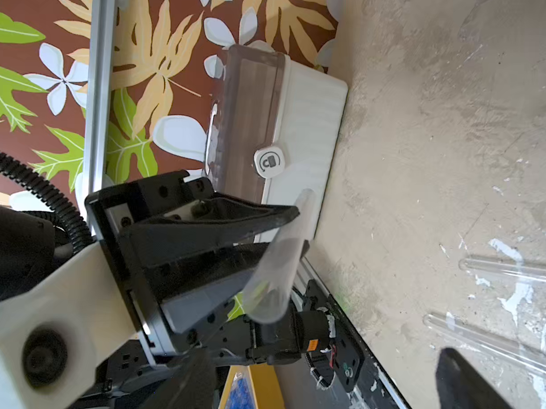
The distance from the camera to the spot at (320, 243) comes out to 24 in.
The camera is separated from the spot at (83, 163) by 24 in.
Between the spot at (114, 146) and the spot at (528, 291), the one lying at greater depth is the spot at (114, 146).
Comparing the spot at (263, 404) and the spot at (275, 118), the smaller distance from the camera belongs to the spot at (275, 118).
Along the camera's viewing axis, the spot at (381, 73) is 18 in out.
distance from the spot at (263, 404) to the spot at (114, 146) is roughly 23 in
